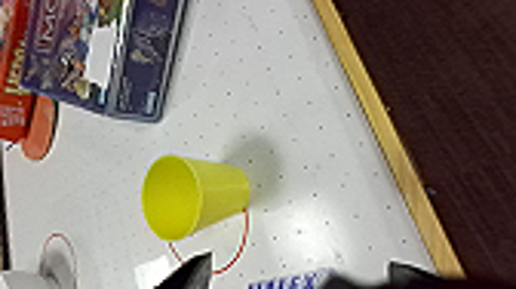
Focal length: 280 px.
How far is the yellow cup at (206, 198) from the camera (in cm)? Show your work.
Real span: about 9.3 cm
Opposite edges: (142, 198), (247, 198)
Span in the image = 247 - 142 = 105 px
Distance = focal length * real span / span in the image = 280 * 9.3 / 105 = 24.8 cm
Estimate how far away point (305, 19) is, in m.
0.253
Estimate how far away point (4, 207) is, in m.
0.669
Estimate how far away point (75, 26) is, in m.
0.350
